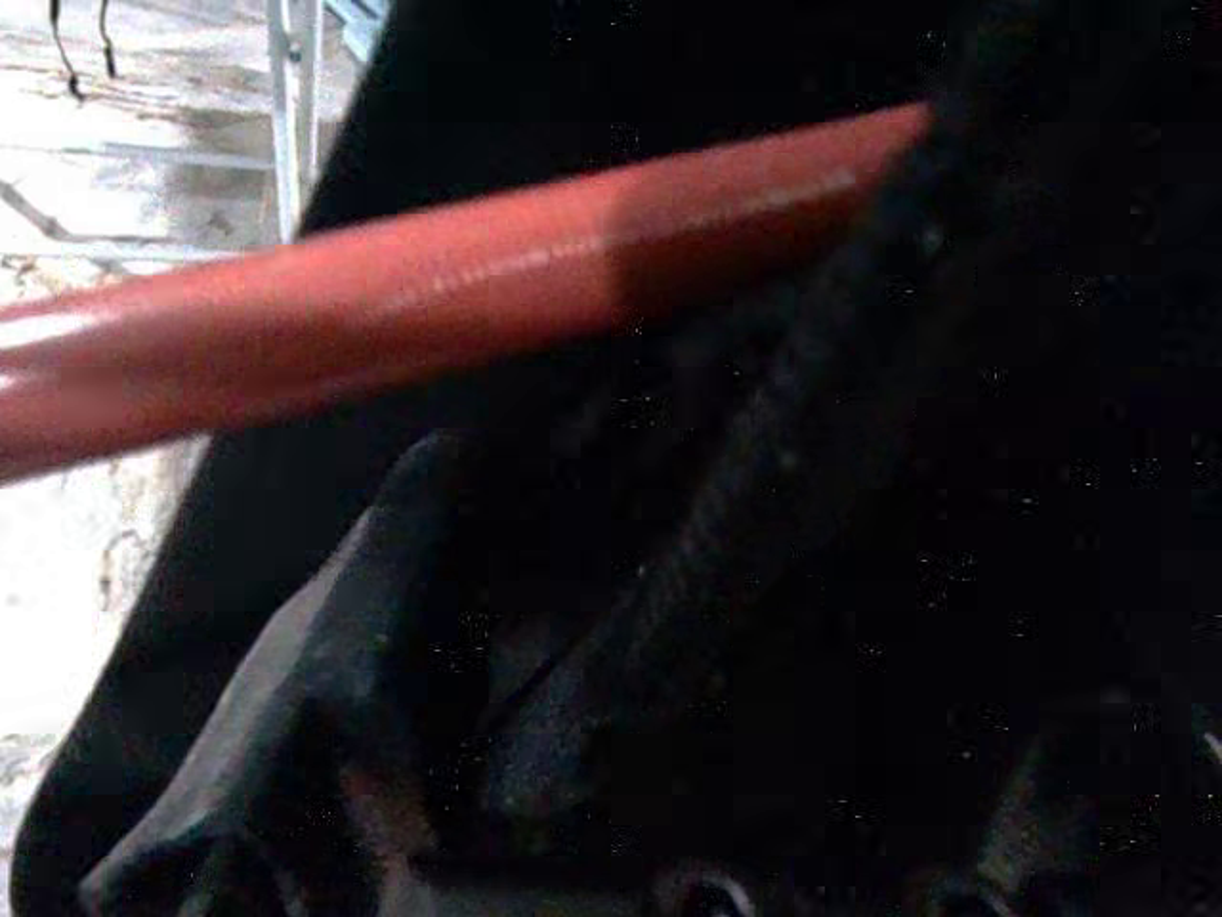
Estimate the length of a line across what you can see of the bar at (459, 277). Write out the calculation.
Physical span ≈ 1.4 cm
Endpoints: (443, 208), (480, 364)
Span in the image = √((480 - 443)² + (364 - 208)²) = 160 px
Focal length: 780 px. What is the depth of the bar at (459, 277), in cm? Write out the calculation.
Distance from the camera = focal length · physical span / span in the image = 780 · 1.4 / 160 = 6.8 cm
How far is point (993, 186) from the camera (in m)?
0.07
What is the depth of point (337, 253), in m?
0.06
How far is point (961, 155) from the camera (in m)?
0.07
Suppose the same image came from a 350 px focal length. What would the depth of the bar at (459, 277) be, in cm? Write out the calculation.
Distance from the camera = focal length · physical span / span in the image = 350 · 1.4 / 160 = 3.1 cm
